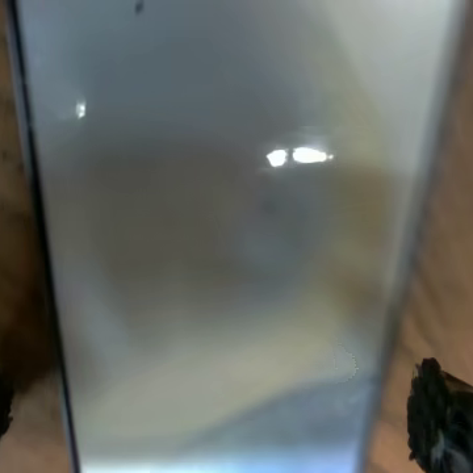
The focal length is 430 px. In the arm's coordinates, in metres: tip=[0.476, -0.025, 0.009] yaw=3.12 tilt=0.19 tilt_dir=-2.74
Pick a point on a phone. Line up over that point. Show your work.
Phone: at (231, 117)
Spot straight below the gripper: (201, 352)
Offset right in the picture ≈ 0.007 m
Offset up in the picture ≈ 0.056 m
Picture right, in the arm's axes = (cos(yaw), sin(yaw)) = (cos(3.12), sin(3.12)) = (-1.000, 0.022)
Picture up, in the arm's axes = (-sin(yaw), cos(yaw)) = (-0.022, -1.000)
Move = offset right × picture right + offset up × picture up = 0.007 × (-1.000, 0.022) + 0.056 × (-0.022, -1.000) = (-0.008, -0.056) m
Goal = tip + move = (0.476, -0.025) + (-0.008, -0.056) = (0.468, -0.081) m
Length of the move = √((-0.008)² + (-0.056)²) = 0.057 m
Lined up before the move (within 0.02 m)? 0.057 ≥ 0.02, so no
